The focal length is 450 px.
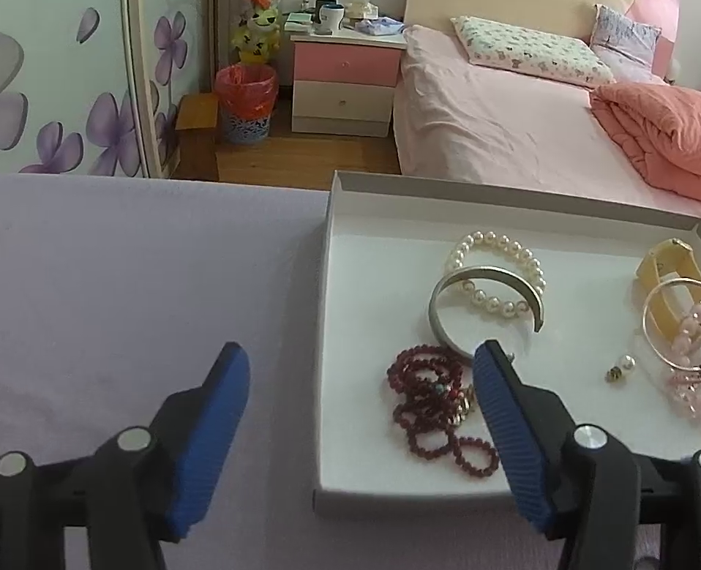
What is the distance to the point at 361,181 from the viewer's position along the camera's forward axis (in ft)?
0.96

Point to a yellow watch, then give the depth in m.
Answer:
[669, 265], 0.271 m

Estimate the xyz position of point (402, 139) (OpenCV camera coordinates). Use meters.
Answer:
(0.184, -0.519, 1.542)

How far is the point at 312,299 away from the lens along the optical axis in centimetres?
25.5

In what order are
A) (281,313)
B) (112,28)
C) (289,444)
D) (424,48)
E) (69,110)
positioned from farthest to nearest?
(424,48), (112,28), (69,110), (281,313), (289,444)

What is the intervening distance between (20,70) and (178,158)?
3.146 ft

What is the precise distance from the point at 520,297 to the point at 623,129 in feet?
4.31

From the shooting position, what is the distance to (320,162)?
172.5 centimetres

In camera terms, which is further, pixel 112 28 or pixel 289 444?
pixel 112 28

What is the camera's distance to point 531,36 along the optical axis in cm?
160.5

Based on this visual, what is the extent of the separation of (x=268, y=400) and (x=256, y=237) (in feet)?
0.39

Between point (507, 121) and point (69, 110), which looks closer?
point (69, 110)

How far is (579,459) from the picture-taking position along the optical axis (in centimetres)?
7.0

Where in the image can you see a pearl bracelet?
(508,242)

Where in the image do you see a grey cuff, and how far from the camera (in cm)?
[446,324], 24.8 cm

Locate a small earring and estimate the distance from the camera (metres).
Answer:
(618, 369), 0.224 metres

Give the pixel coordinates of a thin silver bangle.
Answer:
(649, 304)

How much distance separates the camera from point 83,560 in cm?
13.8

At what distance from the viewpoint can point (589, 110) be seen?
136.9 cm

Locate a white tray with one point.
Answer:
(355,484)

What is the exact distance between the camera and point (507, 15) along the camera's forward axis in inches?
67.39

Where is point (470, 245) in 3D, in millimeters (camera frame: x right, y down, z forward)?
(80, -26, 290)

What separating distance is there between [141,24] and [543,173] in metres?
1.20
